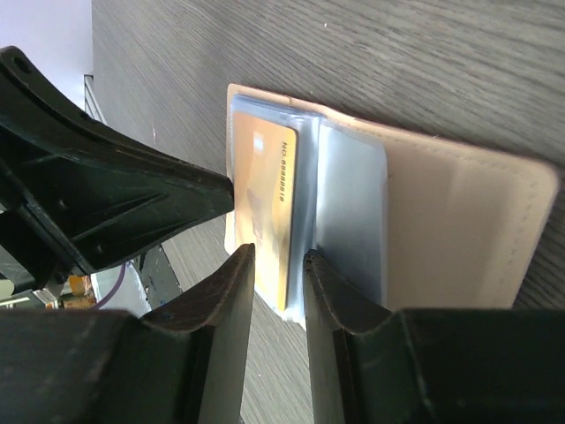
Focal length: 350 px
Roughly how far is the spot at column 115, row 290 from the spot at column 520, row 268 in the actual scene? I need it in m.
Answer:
0.457
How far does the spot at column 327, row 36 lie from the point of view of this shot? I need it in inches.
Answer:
5.3
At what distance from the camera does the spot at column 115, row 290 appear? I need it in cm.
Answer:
44.0
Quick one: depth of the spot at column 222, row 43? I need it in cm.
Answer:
20.2
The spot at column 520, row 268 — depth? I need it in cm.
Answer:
8.7
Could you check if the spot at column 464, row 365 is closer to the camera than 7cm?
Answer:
yes
